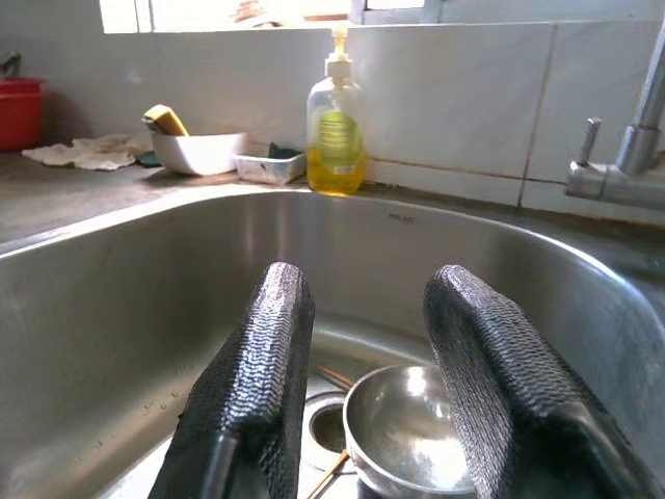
<question>distance the bowl at <406, 432> and the point at <607, 233>
In centimetres, please. Format: JSON</question>
<answer>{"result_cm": 27.9}</answer>
<question>The point at <530, 164> further away than the point at <588, 360>? Format: JSON</question>
<answer>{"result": true}</answer>
<question>Camera-to-point at <248, 227> range (centimetres)? Format: JSON</question>
<answer>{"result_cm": 52.4}</answer>
<question>How far from the camera would you say the bowl at <406, 432> is (centimetres)? Format: JSON</question>
<answer>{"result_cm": 40.5}</answer>
<question>Depth of the point at <607, 233> from the viewer (centimetres)? Format: JSON</question>
<answer>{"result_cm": 41.9}</answer>
<question>Find the depth of the point at <319, 167>. In centimetres, please. Format: JSON</question>
<answer>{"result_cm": 52.0}</answer>
